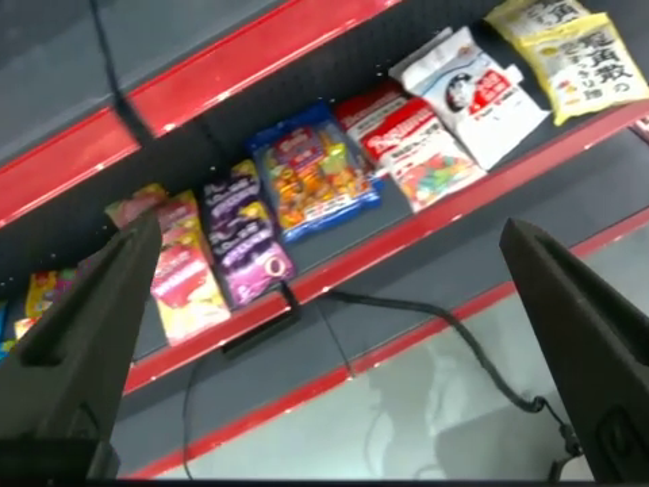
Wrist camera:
point (434, 236) z distance from camera: 110.8 cm
closest between point (507, 296) and point (446, 221): point (446, 221)
distance from camera to point (396, 355): 109.1 cm
point (629, 92) depth (from camera): 69.3 cm
distance point (367, 338) to point (434, 236): 30.0 cm
distance camera to point (367, 338): 104.1 cm
depth to point (605, 142): 111.3 cm
distance from point (629, 92) to point (507, 296): 54.0 cm
